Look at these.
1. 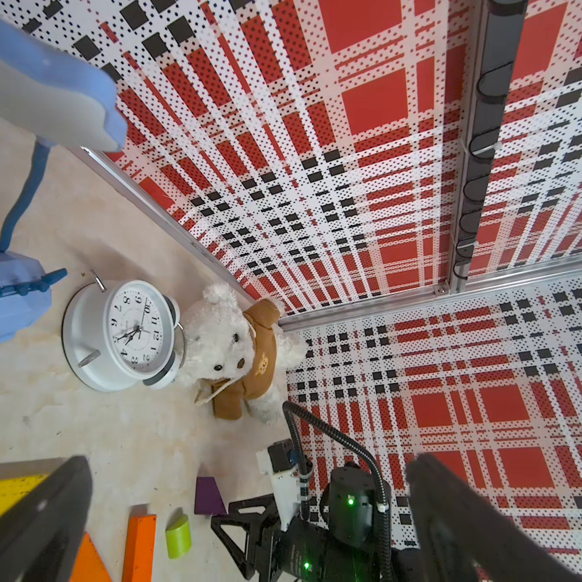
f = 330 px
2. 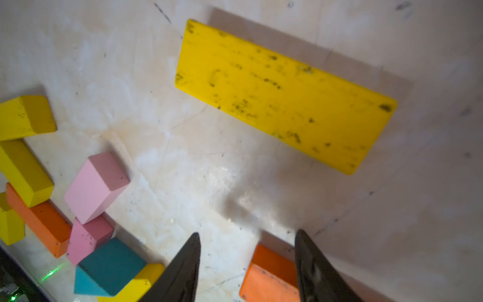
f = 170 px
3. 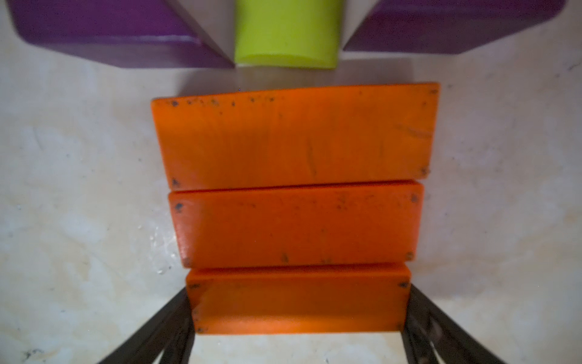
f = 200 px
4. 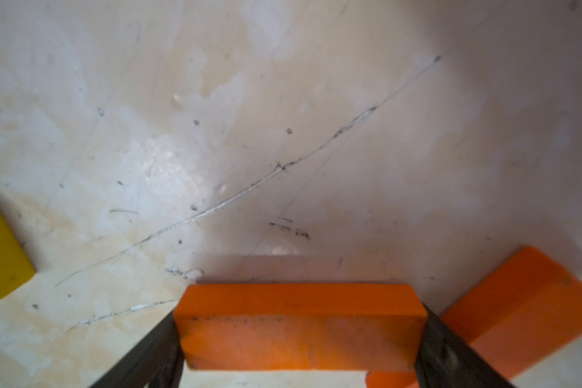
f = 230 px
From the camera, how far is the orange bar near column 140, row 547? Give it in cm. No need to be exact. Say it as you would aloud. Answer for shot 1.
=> thirty-four centimetres
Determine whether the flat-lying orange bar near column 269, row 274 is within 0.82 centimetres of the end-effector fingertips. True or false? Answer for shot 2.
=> false
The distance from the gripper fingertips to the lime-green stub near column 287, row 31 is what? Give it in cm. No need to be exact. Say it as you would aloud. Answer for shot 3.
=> ten centimetres
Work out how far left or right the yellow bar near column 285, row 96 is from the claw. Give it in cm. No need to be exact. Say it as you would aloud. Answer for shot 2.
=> right two centimetres
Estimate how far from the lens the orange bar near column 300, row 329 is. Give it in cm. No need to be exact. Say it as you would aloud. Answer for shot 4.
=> eight centimetres
